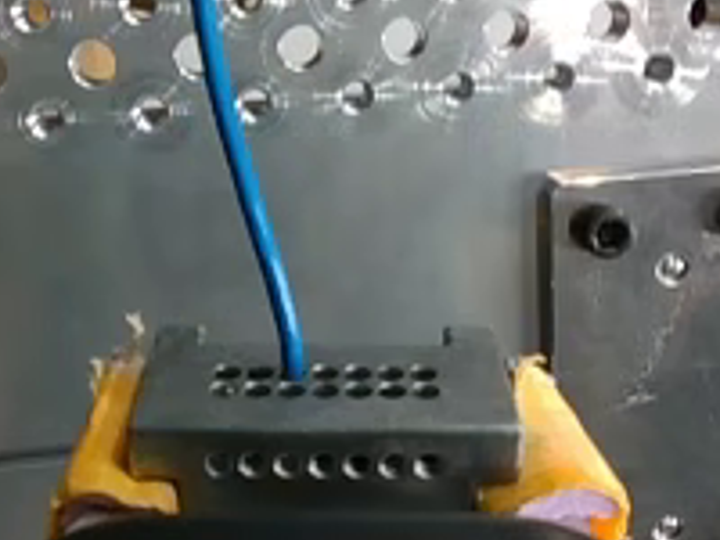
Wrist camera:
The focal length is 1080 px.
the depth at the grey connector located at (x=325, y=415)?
11.2 centimeters
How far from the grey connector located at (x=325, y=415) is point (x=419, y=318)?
11.6 centimeters
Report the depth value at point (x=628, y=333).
22.9 centimeters
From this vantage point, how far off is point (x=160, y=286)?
21.7 centimeters
